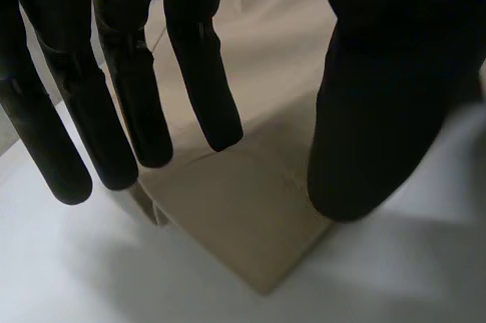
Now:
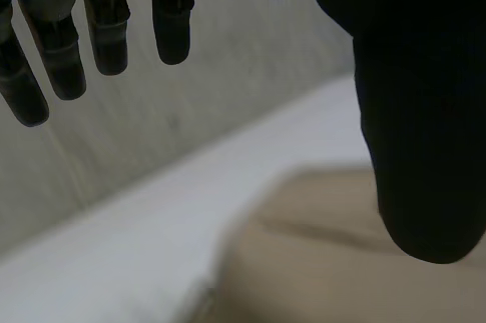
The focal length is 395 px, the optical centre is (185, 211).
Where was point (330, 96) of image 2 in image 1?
out of view
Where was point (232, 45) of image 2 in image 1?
out of view
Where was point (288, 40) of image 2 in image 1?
out of view
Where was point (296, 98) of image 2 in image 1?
out of view
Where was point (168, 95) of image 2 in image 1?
out of view
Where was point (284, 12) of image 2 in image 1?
out of view
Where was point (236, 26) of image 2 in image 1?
out of view
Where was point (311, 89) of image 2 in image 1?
out of view
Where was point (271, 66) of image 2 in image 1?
out of view
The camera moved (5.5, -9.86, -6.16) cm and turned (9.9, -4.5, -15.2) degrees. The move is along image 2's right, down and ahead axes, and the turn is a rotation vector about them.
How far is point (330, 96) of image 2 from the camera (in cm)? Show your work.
Match in image 1: out of view, so can't triangulate
Estimated depth: about 80.8 cm
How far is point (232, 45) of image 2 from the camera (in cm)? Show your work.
Match in image 1: out of view, so can't triangulate
Estimated depth: about 76.3 cm
